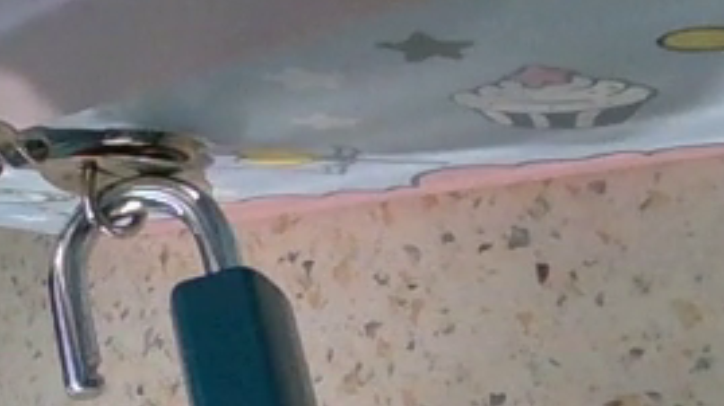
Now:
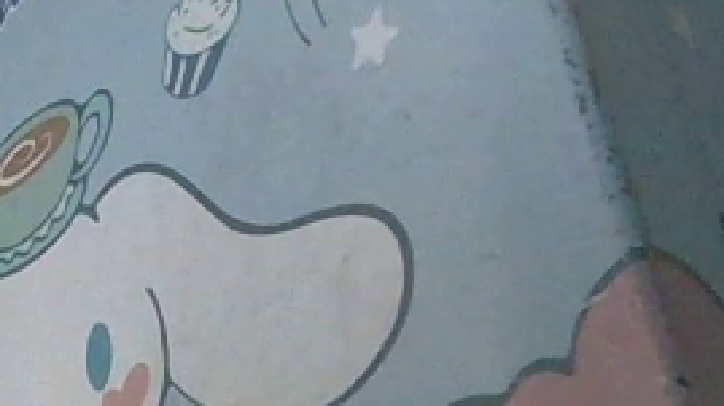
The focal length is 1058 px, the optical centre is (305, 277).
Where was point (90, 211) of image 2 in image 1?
out of view
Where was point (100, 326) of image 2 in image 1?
out of view
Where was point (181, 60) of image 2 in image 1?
out of view
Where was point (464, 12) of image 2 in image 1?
out of view
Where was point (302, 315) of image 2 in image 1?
out of view
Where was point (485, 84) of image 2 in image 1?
out of view
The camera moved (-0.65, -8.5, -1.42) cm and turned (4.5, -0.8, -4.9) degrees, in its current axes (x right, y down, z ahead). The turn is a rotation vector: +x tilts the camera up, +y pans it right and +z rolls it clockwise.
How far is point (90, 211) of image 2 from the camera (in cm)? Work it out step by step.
Match in image 1: out of view, so can't triangulate
Depth by eye ≈ 13.1 cm
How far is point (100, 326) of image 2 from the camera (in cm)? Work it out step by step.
Match in image 1: out of view, so can't triangulate
Depth by eye ≈ 12.3 cm
